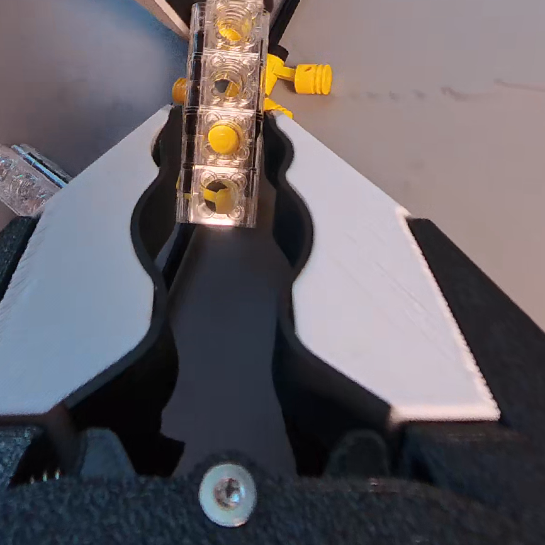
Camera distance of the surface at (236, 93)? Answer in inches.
roughly 5.4in
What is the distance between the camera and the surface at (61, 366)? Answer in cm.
roughly 7.0cm
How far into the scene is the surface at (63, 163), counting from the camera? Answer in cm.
roughly 19.5cm
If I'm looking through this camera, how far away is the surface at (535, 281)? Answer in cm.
roughly 13.4cm
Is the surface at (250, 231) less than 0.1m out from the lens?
no
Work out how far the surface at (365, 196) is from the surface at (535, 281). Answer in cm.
roughly 5.8cm
